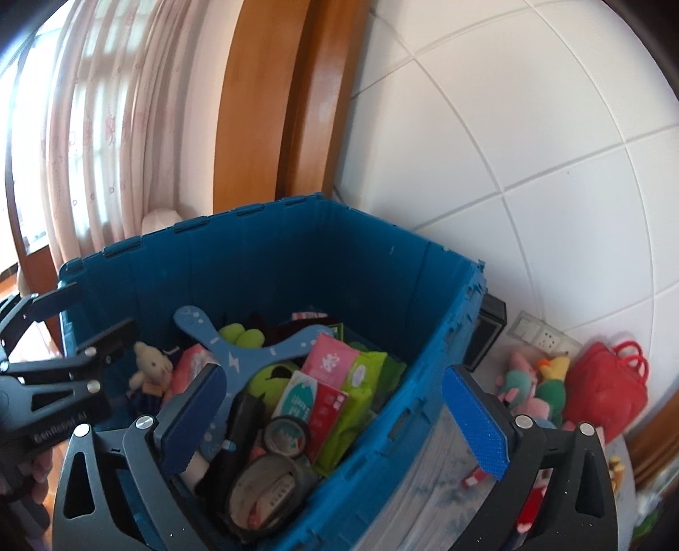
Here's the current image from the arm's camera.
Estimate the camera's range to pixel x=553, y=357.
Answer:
about 540 millimeters
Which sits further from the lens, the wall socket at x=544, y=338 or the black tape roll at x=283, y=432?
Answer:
the wall socket
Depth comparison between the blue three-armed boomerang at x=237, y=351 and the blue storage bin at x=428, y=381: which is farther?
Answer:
the blue three-armed boomerang
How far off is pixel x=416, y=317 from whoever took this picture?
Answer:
about 552 millimeters
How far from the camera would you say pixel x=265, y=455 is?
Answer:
about 232 millimeters
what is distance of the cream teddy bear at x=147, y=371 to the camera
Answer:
about 262 millimeters
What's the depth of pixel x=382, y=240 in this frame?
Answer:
about 541 millimeters
